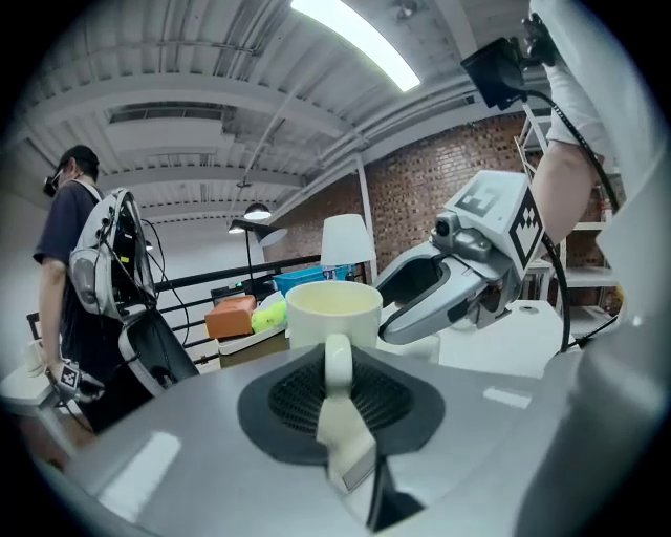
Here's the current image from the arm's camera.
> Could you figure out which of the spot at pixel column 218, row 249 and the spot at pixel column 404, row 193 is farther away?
The spot at pixel column 218, row 249
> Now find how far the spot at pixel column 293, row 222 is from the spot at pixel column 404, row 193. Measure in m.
3.3 metres
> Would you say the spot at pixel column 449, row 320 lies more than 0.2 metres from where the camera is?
No
